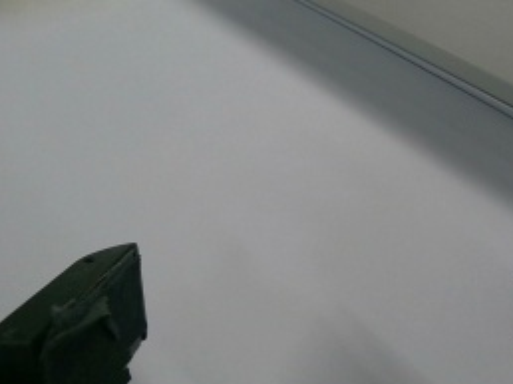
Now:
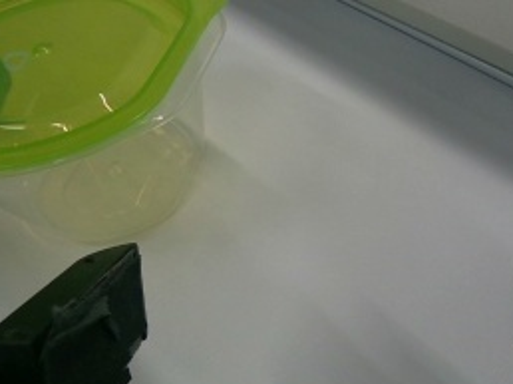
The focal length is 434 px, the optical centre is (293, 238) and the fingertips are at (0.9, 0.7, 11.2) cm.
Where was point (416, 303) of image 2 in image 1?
[413, 312]
